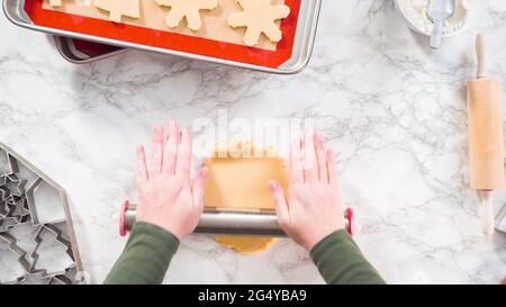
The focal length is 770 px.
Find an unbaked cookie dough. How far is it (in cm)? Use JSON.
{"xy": [243, 188], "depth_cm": 121.7}
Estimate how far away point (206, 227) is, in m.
1.170
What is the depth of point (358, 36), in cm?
122.7
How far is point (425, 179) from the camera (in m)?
1.242
